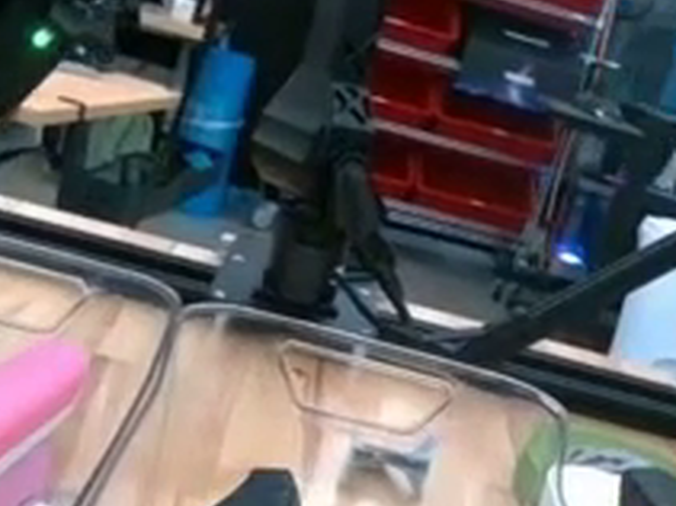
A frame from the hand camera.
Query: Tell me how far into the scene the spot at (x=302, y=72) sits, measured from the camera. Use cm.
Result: I'd say 72.0 cm.
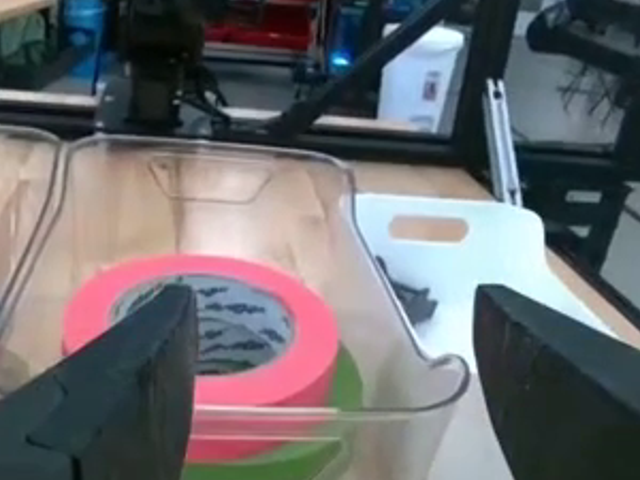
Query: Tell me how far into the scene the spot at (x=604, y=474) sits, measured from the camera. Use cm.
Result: I'd say 7.5 cm.
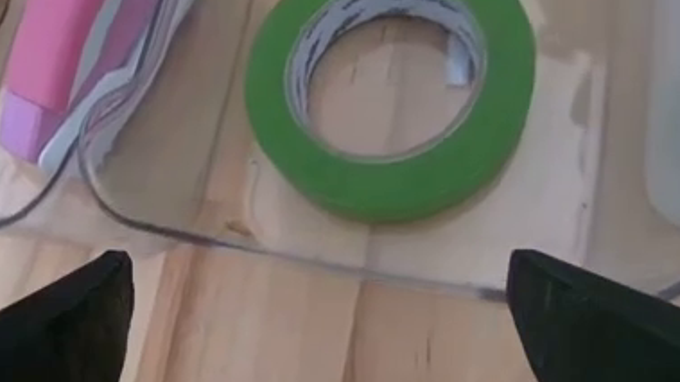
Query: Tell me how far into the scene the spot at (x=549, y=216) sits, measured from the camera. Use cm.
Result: I'd say 23.3 cm.
